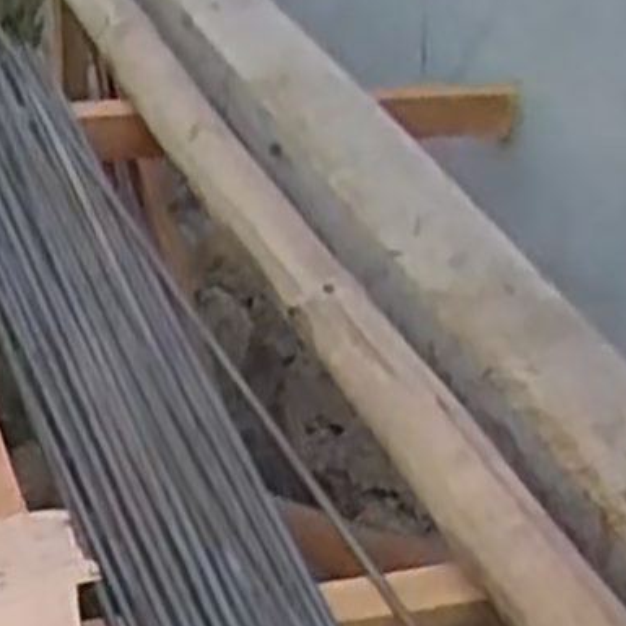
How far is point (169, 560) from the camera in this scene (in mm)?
815

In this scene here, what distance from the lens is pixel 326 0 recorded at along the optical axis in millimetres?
1878

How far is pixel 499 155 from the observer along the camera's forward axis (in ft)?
5.168

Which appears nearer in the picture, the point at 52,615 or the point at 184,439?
the point at 52,615

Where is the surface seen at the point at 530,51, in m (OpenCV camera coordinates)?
(0.240, -0.287, 1.487)

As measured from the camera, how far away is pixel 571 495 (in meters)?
0.870

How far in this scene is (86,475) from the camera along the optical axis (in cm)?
88.1

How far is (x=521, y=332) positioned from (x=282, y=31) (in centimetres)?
52.4

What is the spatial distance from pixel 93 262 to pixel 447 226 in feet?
0.982

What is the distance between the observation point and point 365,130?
3.889 ft

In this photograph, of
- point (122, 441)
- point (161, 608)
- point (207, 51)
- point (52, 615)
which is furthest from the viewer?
point (207, 51)

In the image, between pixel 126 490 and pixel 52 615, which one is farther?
pixel 126 490

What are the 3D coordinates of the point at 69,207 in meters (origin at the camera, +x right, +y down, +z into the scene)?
(-0.215, -0.093, 1.148)

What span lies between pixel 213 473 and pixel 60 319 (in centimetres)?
20.6

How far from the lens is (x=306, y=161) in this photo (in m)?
1.189

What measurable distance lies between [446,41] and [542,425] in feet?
2.767

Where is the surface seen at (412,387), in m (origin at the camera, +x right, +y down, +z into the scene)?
(0.070, 0.053, 0.922)

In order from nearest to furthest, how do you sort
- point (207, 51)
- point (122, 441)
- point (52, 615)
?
point (52, 615) → point (122, 441) → point (207, 51)

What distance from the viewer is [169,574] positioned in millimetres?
808

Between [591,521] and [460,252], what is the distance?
1.030 feet

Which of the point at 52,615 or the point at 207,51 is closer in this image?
the point at 52,615

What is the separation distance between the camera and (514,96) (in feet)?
5.022
